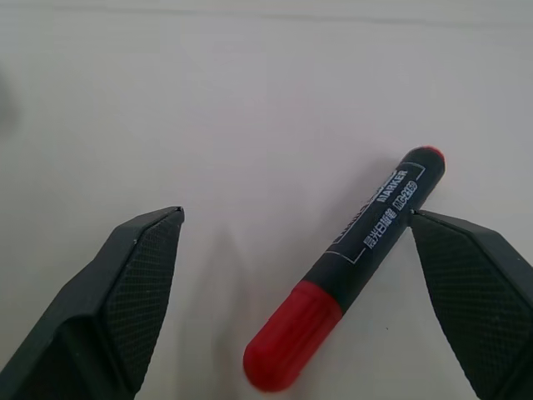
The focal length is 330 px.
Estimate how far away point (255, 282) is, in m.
0.117
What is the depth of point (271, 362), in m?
0.090
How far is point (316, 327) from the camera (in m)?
0.097
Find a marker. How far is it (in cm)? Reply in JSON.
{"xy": [280, 350], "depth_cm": 9.2}
